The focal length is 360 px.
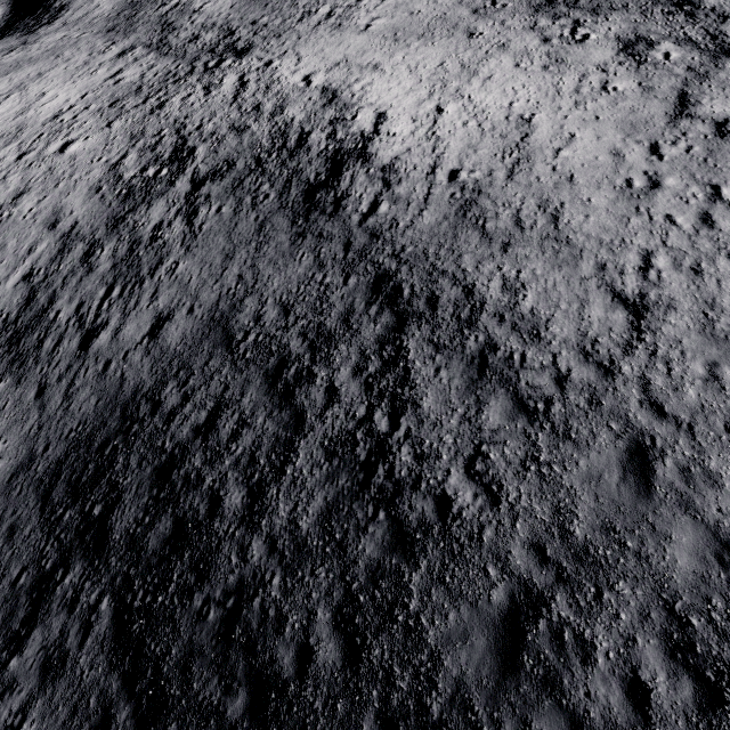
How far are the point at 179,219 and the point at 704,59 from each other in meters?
24.0

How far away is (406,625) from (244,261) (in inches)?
491

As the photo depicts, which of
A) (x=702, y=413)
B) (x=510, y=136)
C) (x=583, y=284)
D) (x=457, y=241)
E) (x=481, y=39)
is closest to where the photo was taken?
(x=702, y=413)

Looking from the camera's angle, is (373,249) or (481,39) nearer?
(373,249)

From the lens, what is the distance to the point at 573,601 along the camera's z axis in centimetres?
670

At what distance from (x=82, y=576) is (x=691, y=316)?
17.0 metres

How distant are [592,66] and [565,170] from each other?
8.88m

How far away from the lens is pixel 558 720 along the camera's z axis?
5992 mm

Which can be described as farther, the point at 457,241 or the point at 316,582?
the point at 457,241

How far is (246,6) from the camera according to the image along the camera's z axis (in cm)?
3309

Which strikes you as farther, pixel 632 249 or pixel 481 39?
pixel 481 39

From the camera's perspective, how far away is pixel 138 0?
4288 centimetres

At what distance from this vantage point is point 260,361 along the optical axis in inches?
445

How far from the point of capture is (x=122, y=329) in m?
13.6

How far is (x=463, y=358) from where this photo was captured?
385 inches

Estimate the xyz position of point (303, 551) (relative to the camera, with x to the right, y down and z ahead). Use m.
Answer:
(-1.40, 4.28, 8.37)

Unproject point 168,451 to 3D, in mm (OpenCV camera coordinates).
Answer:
(-5736, 2511, 10641)

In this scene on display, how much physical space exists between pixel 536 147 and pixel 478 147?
7.18 ft

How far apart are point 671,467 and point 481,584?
178 inches

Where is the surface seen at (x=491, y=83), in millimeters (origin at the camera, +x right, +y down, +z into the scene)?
(6145, -13709, 17797)

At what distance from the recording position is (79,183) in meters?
19.5

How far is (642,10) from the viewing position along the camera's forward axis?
64.4ft

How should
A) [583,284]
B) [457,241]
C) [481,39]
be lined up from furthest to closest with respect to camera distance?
[481,39] > [457,241] > [583,284]
